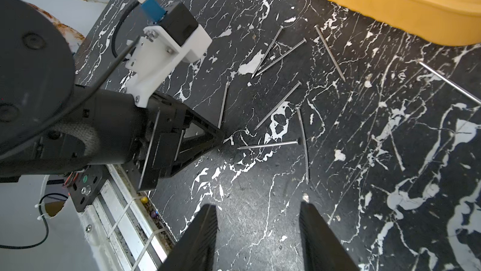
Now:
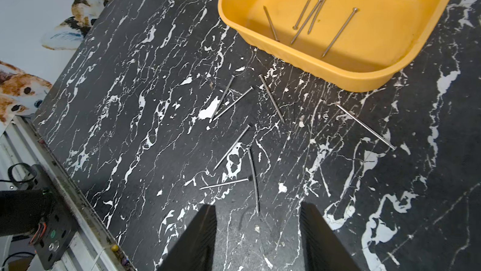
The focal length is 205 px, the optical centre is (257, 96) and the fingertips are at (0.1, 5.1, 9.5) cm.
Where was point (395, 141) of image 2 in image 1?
out of view
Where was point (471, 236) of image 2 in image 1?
out of view
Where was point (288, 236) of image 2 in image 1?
[345, 210]
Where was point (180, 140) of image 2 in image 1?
[217, 95]
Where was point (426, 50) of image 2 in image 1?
out of view
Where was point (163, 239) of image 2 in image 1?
[196, 197]
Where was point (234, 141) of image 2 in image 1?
[280, 100]
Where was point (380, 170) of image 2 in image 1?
[480, 144]
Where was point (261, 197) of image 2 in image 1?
[312, 163]
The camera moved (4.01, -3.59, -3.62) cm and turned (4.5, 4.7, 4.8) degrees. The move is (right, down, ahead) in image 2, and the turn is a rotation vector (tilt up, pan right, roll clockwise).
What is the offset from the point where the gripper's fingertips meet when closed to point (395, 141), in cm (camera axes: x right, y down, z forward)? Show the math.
In image 1: out of view, so can't triangulate
Depth ~ 21.4 cm
Right of the camera ~ 14.4 cm
Down from the camera ~ 4.3 cm
From the fingertips = (right, down, depth) - fingertips = (14.4, 4.3, 21.4) - (0.1, 5.1, 9.5) = (14.3, -0.8, 11.9) cm
Would the fingertips close on that exact spot? no
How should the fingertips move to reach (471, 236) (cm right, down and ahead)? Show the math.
In image 1: out of view, so can't triangulate
Depth ~ 17.3 cm
Right of the camera ~ 18.1 cm
Down from the camera ~ 11.0 cm
From the fingertips = (right, down, depth) - fingertips = (18.1, 11.0, 17.3) - (0.1, 5.1, 9.5) = (18.0, 5.9, 7.8) cm
Would the fingertips close on that exact spot? no
